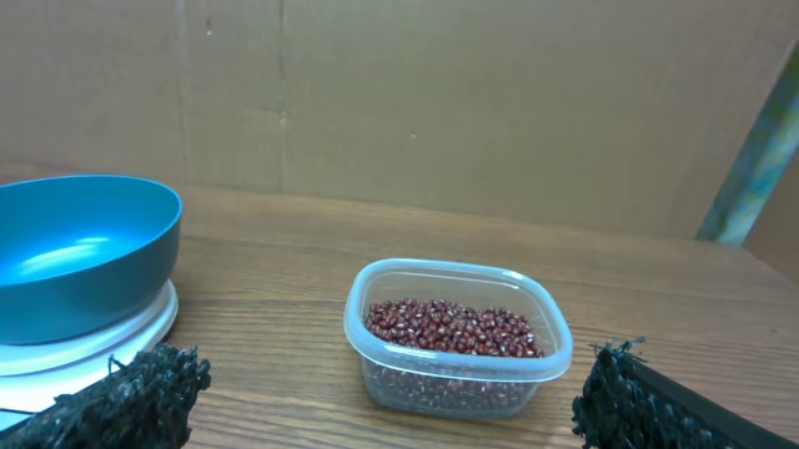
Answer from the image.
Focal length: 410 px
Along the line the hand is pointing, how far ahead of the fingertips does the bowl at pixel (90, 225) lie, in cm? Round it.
25 centimeters.
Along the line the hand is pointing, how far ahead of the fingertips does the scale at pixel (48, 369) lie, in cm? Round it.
13 centimeters.
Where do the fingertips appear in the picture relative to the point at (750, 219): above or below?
Below.
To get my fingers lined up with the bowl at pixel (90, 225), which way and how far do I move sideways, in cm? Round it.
28 centimeters to the left.
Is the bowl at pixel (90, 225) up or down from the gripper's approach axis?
Down.
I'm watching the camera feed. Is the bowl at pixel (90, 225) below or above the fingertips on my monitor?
Above.
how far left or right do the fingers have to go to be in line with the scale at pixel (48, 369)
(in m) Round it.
0.23 meters to the left.
